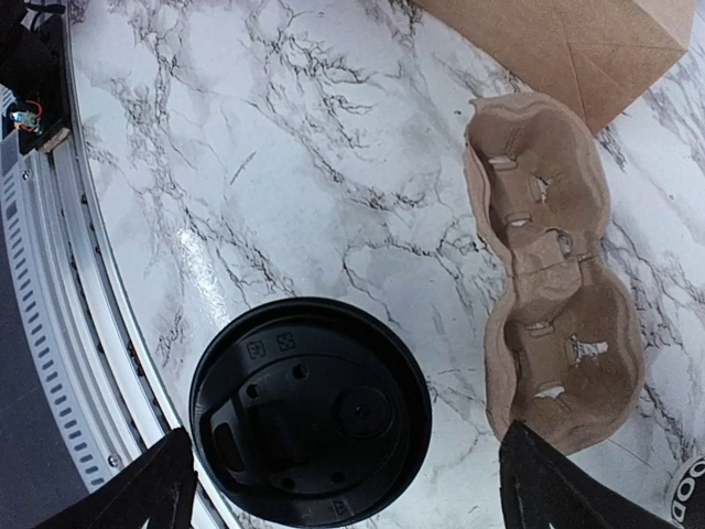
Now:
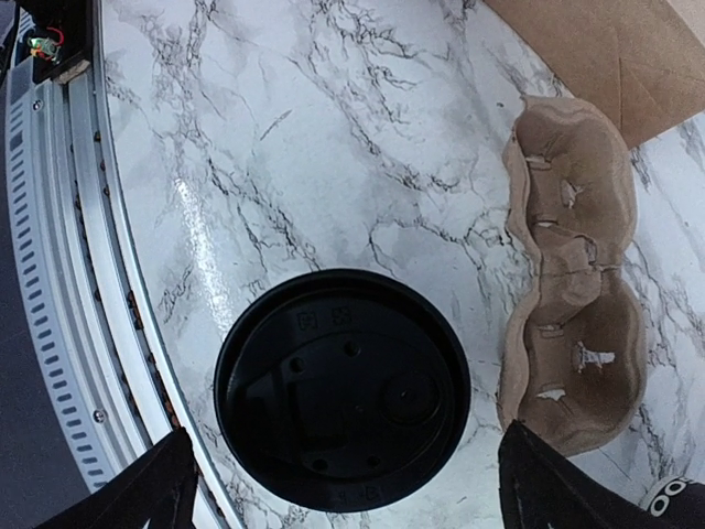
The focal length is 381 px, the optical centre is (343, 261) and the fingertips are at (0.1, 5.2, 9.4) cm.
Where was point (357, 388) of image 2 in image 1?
[312, 408]
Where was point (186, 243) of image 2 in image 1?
[174, 290]
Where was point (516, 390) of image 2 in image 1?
[503, 394]
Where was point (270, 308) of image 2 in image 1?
[230, 341]
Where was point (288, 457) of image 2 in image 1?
[257, 478]
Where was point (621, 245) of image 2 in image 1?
[597, 231]
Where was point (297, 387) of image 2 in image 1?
[259, 411]
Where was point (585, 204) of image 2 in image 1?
[557, 196]
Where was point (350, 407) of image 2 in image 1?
[307, 426]
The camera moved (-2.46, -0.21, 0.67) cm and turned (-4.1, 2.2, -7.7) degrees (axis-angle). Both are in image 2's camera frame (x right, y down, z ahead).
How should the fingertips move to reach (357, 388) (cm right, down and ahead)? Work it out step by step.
Match in image 1: (312, 408)
Lens distortion: small
Without the rotation = (312, 408) rotated by (4.1, -2.2, 7.7) degrees = (281, 372)
Shift in x = 281 − 357 = -76 px
Pixels from centre = 281 − 343 = -62 px
Depth = (focal length × move right − pixels from centre × move ahead) ÷ shift = (381 × (-2.46) − (-62) × 0.67) ÷ (-76) = (-937.26 − (-41.54)) ÷ (-76) = -895.72 ÷ (-76) = 11.8 cm
Right of the camera ≈ 0.5 cm
Down from the camera ≈ 4.1 cm
From the fingertips = (right, down, depth) − fingertips = (0.5, 4.1, 11.8) − (0.1, 5.2, 9.4) = (0.4, -1.1, 2.4) cm
If I closed now, would that point be between the fingertips? no
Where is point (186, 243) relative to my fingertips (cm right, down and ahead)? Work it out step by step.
Match in image 1: (174, 290)
Lens distortion: too large to triangulate
Depth ≈ 23.7 cm
Right of the camera ≈ -10.3 cm
Down from the camera ≈ -1.2 cm
From the fingertips = (right, down, depth) − fingertips = (-10.3, -1.2, 23.7) − (0.1, 5.2, 9.4) = (-10.4, -6.4, 14.3) cm
If I closed now, would that point be between the fingertips? no
